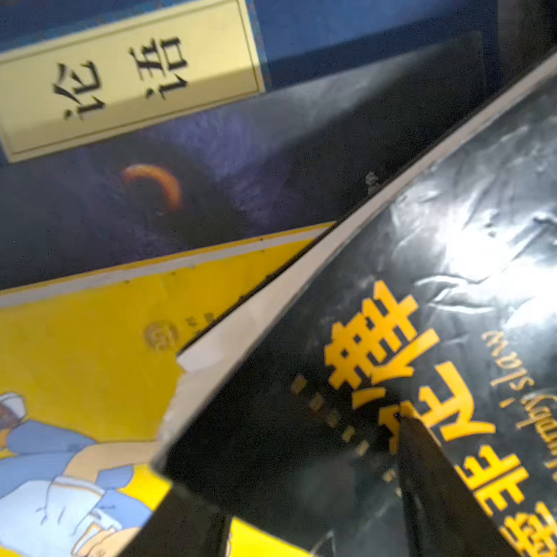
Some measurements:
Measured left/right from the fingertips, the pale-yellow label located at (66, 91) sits 85mm to the left.
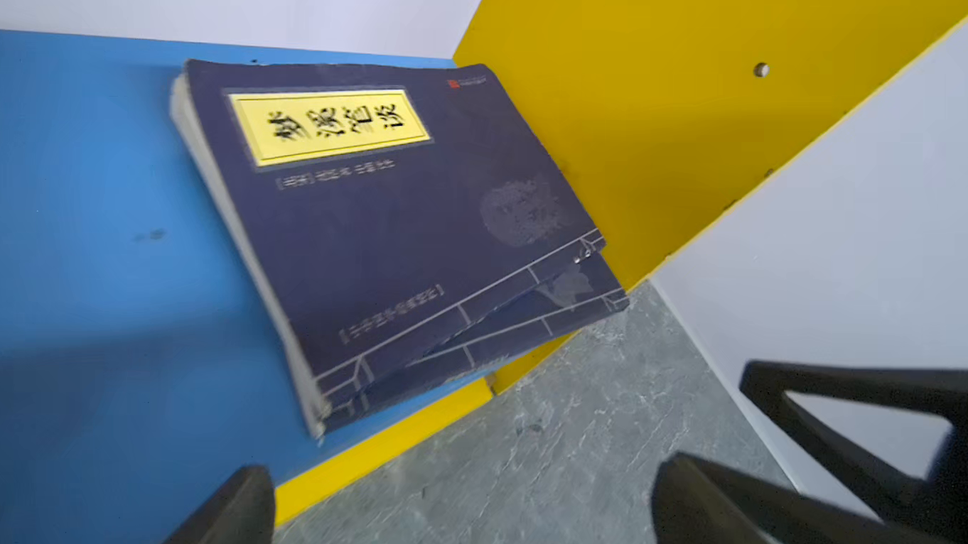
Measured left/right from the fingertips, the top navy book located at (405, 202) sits 20mm to the left.
